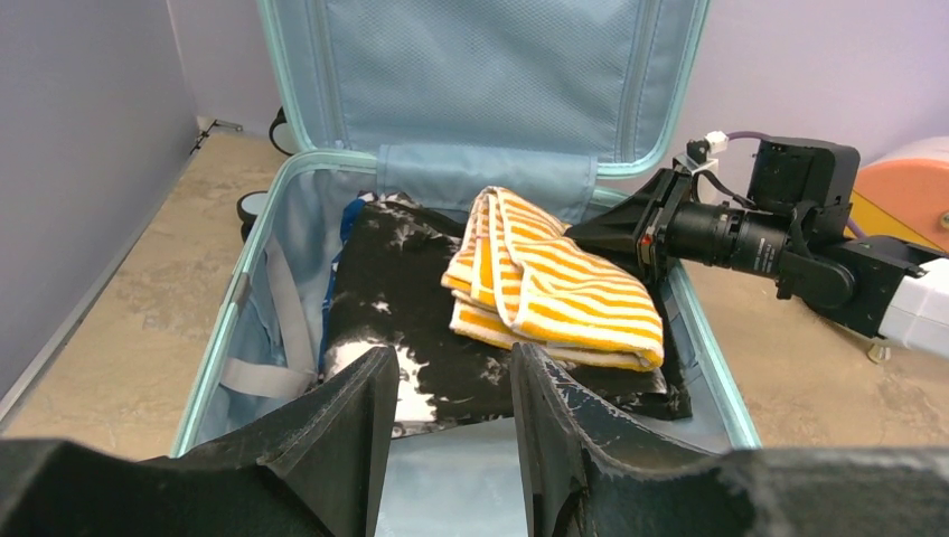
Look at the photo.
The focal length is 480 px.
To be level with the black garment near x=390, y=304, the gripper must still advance 0.186 metres.
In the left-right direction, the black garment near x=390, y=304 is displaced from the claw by 0.073 metres to the left.
